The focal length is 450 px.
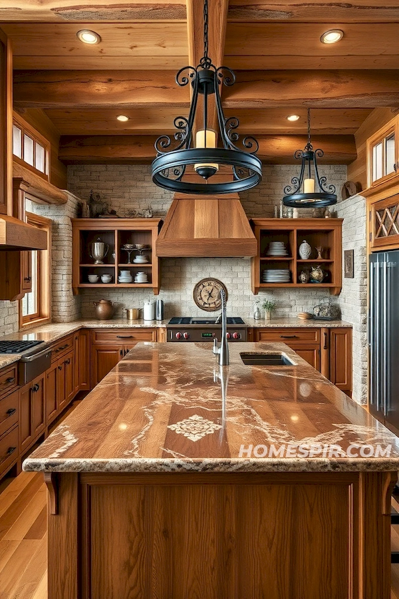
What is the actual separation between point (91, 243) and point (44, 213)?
0.74m

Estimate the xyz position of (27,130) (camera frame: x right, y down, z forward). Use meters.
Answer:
(-1.76, -1.73, 4.59)

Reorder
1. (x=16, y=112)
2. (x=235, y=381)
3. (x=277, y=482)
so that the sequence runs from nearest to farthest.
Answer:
(x=277, y=482)
(x=235, y=381)
(x=16, y=112)

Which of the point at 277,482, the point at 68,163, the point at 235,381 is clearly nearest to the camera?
the point at 277,482

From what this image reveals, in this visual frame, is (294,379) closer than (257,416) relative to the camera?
No

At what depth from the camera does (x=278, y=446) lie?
1544 mm

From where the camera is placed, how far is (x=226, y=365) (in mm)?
2932

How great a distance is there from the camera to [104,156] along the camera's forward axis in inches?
225

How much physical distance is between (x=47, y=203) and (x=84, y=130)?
1014 millimetres

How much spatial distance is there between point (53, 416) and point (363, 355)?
3.50 meters

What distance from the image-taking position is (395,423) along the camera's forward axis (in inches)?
163

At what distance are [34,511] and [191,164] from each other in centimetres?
243

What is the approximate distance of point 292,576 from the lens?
156cm

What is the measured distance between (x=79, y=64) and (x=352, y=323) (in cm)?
410

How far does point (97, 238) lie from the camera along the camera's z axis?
19.9ft

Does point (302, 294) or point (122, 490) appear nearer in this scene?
point (122, 490)

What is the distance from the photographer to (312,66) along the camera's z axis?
3818 millimetres

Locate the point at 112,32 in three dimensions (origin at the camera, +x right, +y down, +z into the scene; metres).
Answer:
(-0.67, -2.06, 3.46)

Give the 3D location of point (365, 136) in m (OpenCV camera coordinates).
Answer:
(1.96, -1.92, 5.30)

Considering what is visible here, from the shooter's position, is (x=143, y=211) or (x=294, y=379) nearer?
(x=294, y=379)

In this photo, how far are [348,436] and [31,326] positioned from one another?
4.13m

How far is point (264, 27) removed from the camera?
11.1 ft

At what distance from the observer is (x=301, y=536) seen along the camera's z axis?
1567mm
